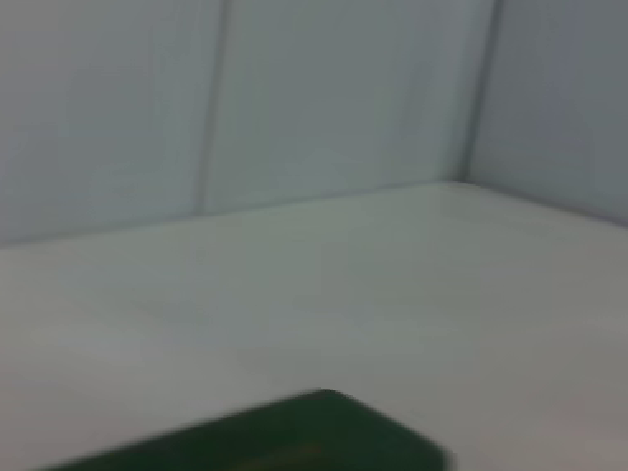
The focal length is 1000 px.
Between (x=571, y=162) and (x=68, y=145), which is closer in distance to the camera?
(x=68, y=145)

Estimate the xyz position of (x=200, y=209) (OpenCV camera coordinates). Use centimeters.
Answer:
(-8.1, -1.8, 71.4)

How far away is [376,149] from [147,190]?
0.274 meters

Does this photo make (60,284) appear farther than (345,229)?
No

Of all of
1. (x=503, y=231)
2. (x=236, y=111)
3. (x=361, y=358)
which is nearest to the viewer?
(x=361, y=358)

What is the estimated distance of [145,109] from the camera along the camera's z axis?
0.638 m

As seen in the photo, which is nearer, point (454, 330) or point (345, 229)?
point (454, 330)

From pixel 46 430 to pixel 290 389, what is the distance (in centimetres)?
12.0

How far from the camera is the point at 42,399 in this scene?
411 mm

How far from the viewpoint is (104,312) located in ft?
1.692

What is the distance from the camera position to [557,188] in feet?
3.166

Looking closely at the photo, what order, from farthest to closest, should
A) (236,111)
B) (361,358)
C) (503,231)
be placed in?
(503,231), (236,111), (361,358)

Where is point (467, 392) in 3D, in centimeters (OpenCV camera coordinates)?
(7.4, 7.7, 49.5)

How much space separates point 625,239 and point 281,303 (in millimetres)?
417

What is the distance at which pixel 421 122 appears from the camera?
92.4 cm

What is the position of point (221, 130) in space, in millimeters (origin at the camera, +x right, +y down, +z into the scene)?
(-65, -74, 703)

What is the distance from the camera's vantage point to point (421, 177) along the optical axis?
3.134 ft

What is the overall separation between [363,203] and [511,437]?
0.412 m

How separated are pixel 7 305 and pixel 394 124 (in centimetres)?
46.8

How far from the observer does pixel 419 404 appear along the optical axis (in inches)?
18.59

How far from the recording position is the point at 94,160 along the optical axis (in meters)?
0.619

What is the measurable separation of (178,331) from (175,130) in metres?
0.200

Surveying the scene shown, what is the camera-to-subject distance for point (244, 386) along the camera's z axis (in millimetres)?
458
